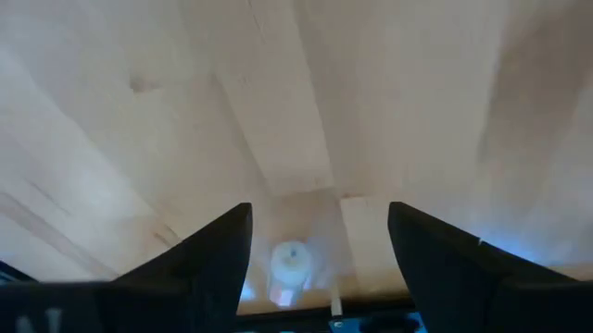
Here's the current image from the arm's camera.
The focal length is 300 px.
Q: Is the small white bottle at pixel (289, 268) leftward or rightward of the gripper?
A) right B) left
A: B)
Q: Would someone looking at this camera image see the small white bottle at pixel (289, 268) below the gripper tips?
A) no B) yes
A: B)
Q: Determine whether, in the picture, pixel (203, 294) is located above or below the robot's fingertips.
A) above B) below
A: B)
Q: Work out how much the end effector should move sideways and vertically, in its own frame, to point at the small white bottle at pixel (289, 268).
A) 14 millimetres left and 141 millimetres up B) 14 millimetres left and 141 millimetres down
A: B)
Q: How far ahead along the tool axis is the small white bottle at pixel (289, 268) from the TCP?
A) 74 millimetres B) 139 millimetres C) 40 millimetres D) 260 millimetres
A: B)
